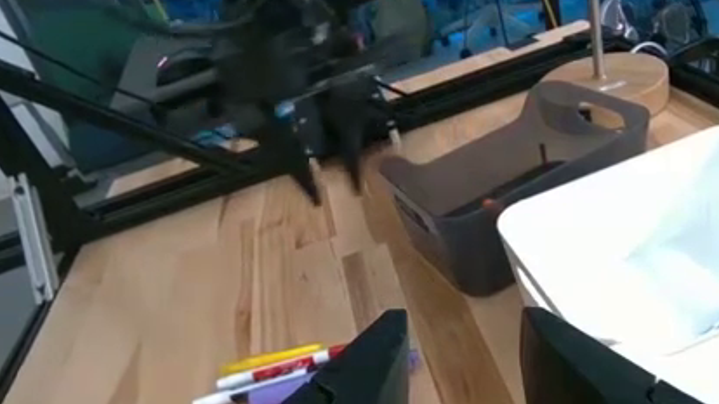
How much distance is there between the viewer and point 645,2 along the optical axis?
2.781m

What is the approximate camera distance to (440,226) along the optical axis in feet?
1.304

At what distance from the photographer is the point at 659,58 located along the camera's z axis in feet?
1.964

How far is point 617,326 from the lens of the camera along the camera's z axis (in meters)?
0.352

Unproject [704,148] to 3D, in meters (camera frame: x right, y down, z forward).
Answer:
(0.241, -0.038, 0.373)

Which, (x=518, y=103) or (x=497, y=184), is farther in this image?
(x=518, y=103)

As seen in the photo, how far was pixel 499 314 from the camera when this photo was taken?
40.2 cm

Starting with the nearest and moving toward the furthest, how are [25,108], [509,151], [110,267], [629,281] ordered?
[629,281]
[509,151]
[110,267]
[25,108]

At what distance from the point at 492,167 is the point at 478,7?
323.6 centimetres

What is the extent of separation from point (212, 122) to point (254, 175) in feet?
1.029

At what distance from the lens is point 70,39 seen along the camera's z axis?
255.2cm

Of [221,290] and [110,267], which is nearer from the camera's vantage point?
[221,290]

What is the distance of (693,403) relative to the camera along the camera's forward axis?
0.206ft

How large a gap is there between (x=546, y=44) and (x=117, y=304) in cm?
64.3

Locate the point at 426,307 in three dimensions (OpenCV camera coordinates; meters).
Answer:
(0.053, 0.082, 0.433)

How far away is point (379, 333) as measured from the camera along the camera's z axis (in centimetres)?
9.2

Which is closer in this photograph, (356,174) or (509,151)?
(356,174)

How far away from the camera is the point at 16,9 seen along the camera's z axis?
96.10 inches

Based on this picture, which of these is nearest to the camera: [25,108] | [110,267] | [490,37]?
[110,267]

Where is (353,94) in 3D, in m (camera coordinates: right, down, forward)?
(-0.003, -0.072, 0.389)

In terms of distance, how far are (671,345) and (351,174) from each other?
246 mm

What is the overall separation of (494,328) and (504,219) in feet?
0.281

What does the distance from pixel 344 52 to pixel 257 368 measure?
0.237 m
